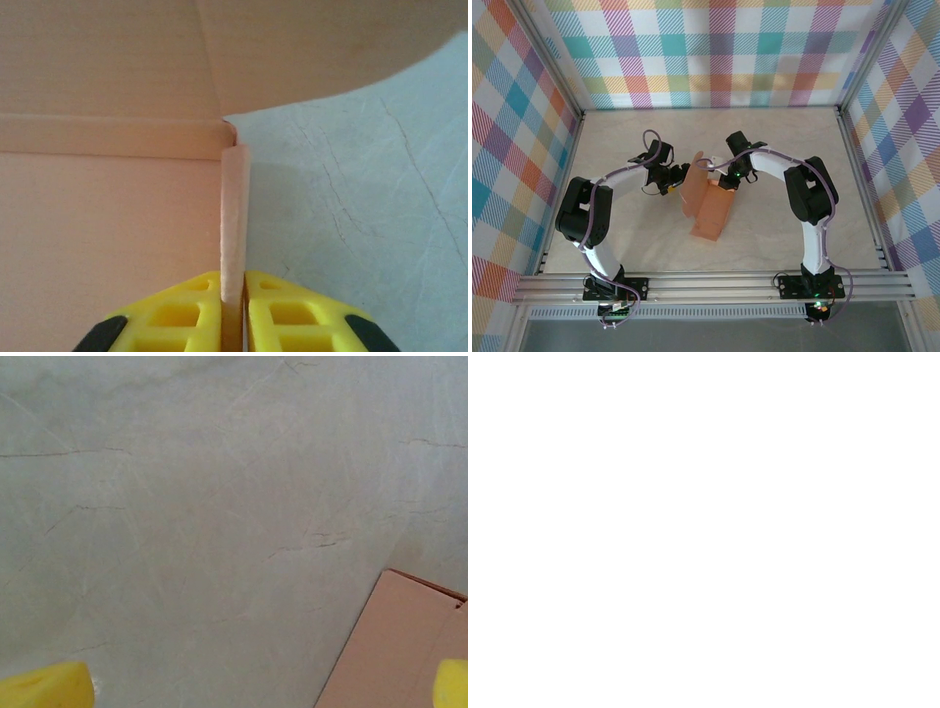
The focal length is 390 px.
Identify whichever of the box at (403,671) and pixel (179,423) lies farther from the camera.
box at (403,671)
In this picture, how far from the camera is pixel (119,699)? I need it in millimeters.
124
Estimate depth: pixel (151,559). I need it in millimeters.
118
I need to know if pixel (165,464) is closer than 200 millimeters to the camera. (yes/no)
Yes
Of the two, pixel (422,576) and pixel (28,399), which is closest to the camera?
pixel (28,399)
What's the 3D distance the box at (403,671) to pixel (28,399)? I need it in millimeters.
146
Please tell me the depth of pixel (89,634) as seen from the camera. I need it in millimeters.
115
